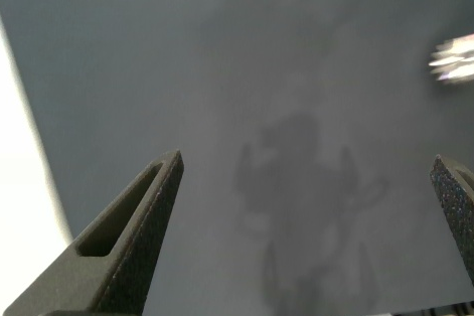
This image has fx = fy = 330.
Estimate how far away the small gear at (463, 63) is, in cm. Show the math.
Actual span ≈ 4.0 cm
Opposite edges: (457, 38), (467, 79)
Apparent span = sqrt((467 - 457)^2 + (79 - 38)^2) = 42 px
Distance = focal length * actual span / apparent span = 330 * 4.0 / 42 = 31.4 cm
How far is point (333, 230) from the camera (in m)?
0.37
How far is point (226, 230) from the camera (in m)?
0.38
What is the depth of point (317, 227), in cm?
37.0
